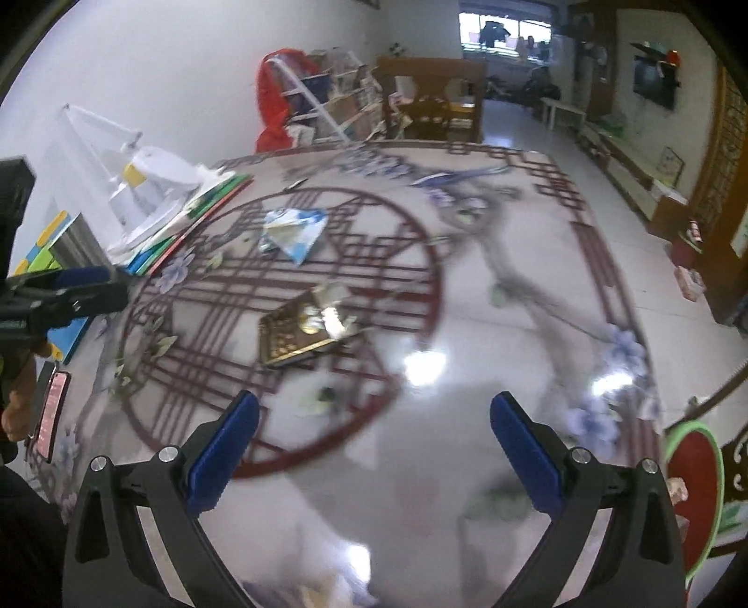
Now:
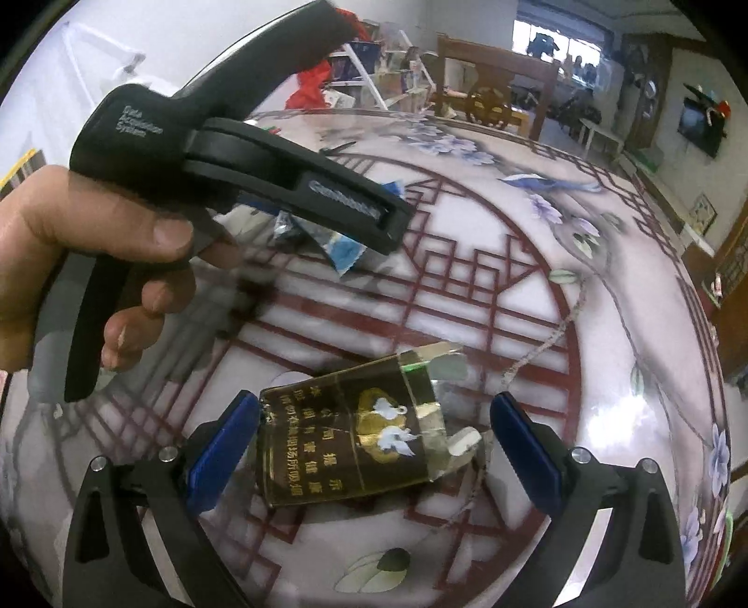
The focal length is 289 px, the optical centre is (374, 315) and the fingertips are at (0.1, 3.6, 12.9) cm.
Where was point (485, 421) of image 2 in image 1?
[374, 322]
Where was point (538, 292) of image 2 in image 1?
[415, 253]
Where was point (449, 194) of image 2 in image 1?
[367, 205]
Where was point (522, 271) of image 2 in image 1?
[407, 243]
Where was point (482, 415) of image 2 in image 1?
[372, 319]
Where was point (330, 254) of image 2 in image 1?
[291, 255]
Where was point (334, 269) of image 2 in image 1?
[293, 263]
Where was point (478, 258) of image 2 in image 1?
[378, 241]
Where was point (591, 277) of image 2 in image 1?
[464, 237]
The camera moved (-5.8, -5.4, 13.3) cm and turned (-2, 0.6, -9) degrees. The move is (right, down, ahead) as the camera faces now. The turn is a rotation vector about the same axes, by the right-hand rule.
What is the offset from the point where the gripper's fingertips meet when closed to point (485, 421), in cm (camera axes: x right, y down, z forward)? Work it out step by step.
Same point in image 1: (374, 322)
Lens distortion: too large to triangulate
Estimated depth ~ 12.4 cm
Right of the camera ~ 5.3 cm
Down from the camera ~ 5.1 cm
Offset = (right, down, depth) - fingertips = (5.3, 5.1, 12.4) - (0.1, 3.6, 12.9) = (5.2, 1.5, -0.5) cm
Between the fingers? no
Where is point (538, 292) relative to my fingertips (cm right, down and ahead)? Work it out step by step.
Same point in image 1: (415, 253)
Lens distortion: too large to triangulate
Estimated depth ~ 17.1 cm
Right of the camera ~ 11.0 cm
Down from the camera ~ -1.5 cm
Offset = (right, down, depth) - fingertips = (11.0, -1.5, 17.1) - (0.1, 3.6, 12.9) = (10.9, -5.1, 4.2) cm
Between the fingers? no
